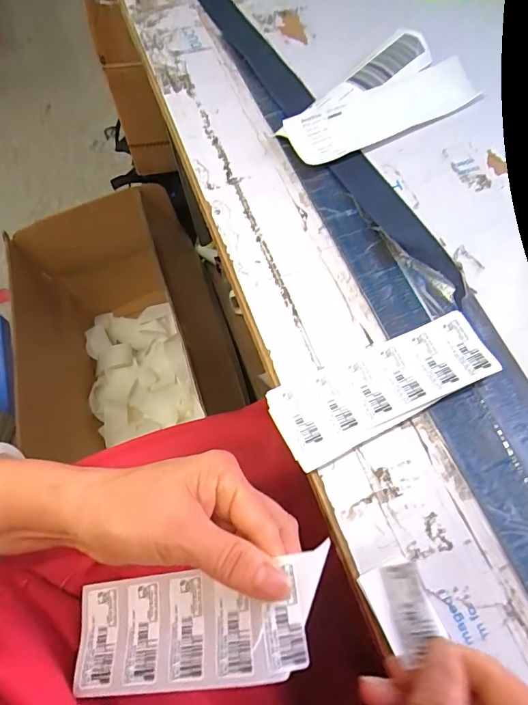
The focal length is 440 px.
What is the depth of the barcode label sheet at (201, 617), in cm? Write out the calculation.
Edge pixels: (75, 694), (329, 541)
Actual span ~ 15.1 cm
Apparent span = sqrt((329 - 75)**2 + (694 - 541)**2) = 297 px
Distance = focal length * actual span / apparent span = 440 * 15.1 / 297 = 22.4 cm
